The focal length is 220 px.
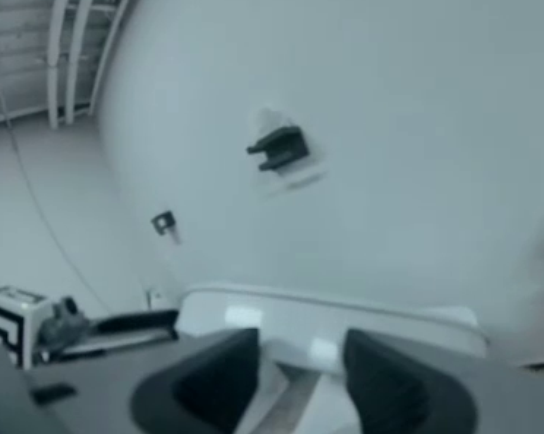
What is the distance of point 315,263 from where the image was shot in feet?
2.747

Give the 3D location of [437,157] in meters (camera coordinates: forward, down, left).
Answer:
(0.453, -0.157, -0.415)

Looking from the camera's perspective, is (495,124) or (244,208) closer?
(495,124)

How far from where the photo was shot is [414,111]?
0.454m

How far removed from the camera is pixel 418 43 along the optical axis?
38.2 cm

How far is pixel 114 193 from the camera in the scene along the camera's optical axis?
2254mm

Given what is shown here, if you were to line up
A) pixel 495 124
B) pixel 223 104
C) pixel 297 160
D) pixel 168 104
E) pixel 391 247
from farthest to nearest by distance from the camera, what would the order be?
pixel 168 104 > pixel 223 104 > pixel 297 160 > pixel 391 247 > pixel 495 124

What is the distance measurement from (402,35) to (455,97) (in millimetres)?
204

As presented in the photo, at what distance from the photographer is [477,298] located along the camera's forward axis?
0.473m

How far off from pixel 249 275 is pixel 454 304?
3.072 ft

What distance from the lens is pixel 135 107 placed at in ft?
4.564

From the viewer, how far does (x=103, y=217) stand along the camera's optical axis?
83.16 inches

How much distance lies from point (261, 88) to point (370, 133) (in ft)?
1.374

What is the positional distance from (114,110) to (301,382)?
251.3cm

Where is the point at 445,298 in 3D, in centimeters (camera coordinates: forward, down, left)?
(54.4, 26.3, -54.5)

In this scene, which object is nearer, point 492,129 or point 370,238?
point 492,129

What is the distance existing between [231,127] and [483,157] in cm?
85.6

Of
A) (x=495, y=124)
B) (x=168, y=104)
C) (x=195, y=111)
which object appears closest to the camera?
(x=495, y=124)

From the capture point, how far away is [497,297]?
16.88 inches

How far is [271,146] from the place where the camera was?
72.9 centimetres

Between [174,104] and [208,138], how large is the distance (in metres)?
0.335

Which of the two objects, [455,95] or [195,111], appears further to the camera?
[195,111]

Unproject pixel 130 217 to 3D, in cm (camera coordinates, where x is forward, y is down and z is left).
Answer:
(226.2, -0.6, 156.4)
